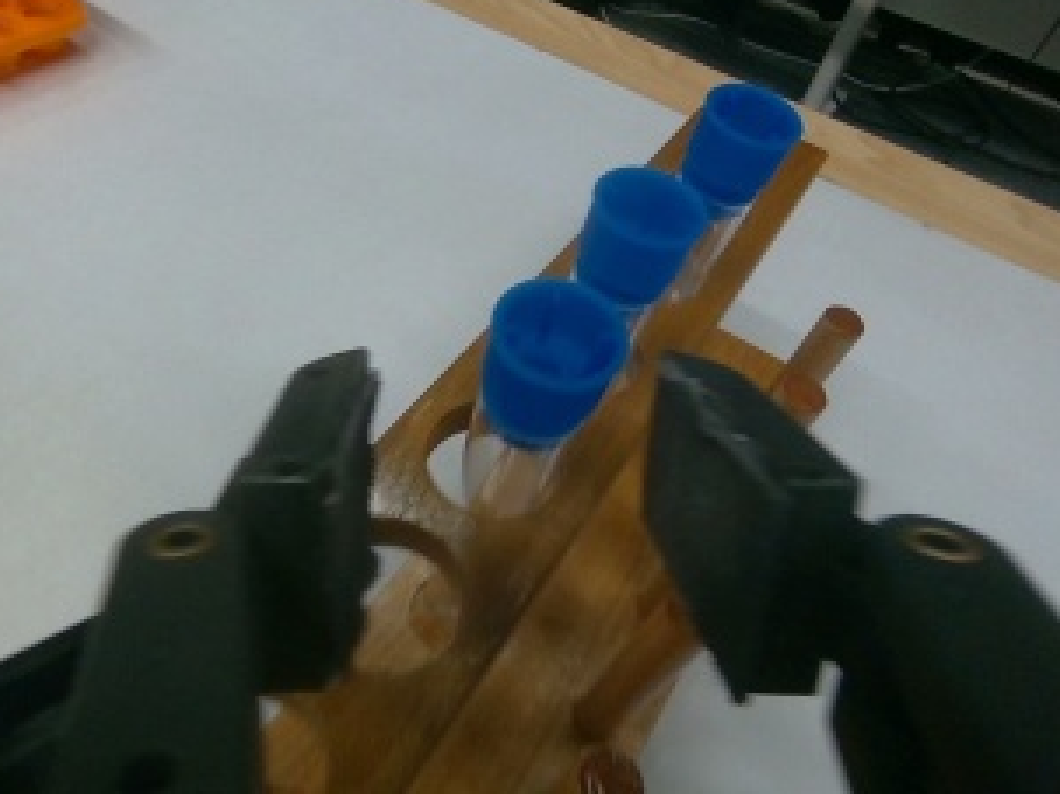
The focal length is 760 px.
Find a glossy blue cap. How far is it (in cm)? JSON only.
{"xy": [557, 337], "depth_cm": 7.8}
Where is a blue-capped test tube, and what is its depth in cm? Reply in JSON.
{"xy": [750, 127], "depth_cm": 12.6}
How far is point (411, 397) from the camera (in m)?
0.240
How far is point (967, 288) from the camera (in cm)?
30.0
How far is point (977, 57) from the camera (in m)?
1.708
